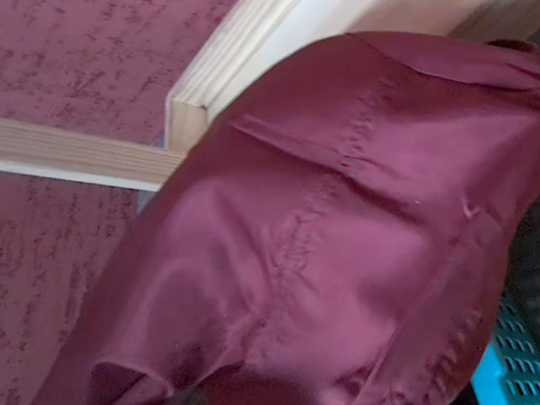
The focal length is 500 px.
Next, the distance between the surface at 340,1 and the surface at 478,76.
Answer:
318 millimeters
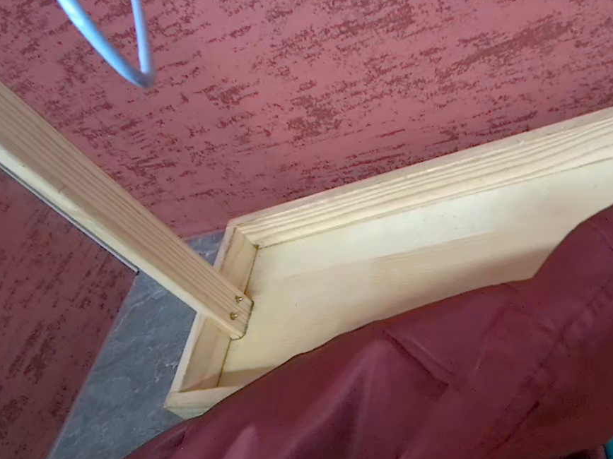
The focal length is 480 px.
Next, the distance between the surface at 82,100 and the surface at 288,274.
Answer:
321 millimeters
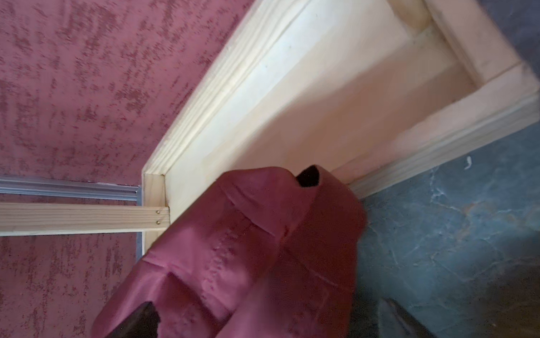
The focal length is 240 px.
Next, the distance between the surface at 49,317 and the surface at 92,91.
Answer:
549 millimeters
